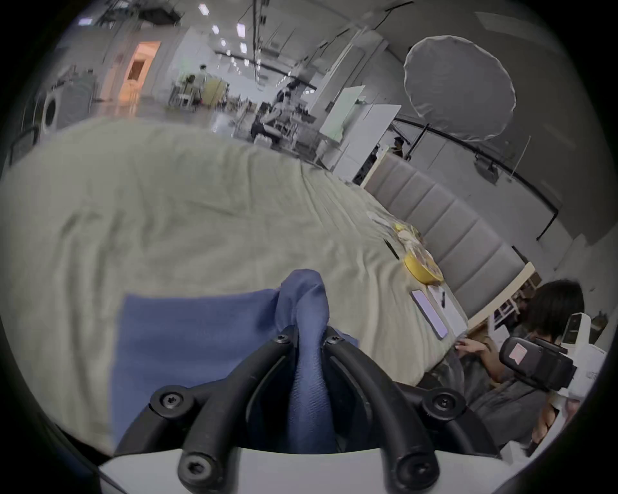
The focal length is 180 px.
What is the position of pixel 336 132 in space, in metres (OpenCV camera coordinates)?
(0.563, -2.429, 3.328)

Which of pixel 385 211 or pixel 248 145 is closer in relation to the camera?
pixel 248 145

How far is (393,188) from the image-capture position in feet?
3.408

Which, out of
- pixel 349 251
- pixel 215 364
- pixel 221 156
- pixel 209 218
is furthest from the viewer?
pixel 221 156

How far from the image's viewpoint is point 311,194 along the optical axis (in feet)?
2.002

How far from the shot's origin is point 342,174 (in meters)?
3.132

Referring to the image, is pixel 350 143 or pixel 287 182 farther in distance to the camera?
pixel 350 143

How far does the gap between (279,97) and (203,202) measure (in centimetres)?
407.9

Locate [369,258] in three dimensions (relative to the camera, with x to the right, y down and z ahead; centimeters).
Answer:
(15.6, 2.8, 46.4)

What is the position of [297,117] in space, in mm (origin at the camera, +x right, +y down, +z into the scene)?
(-253, -2819, 3317)

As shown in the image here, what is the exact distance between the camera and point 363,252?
1.551ft

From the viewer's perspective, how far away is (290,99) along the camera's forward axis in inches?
115.01

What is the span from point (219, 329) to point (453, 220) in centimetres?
97.5

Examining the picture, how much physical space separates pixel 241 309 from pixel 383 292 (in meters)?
0.306

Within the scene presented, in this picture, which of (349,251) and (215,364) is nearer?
(215,364)

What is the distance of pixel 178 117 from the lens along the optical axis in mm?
2677

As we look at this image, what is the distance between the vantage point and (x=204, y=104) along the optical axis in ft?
14.253

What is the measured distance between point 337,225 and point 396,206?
68.3cm

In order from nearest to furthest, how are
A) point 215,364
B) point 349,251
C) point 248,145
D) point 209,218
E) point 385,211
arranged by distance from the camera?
point 215,364 → point 209,218 → point 349,251 → point 248,145 → point 385,211

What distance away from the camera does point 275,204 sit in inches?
16.93

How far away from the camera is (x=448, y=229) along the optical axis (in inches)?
28.37

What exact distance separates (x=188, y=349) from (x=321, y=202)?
0.554 metres

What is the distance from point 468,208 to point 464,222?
81mm
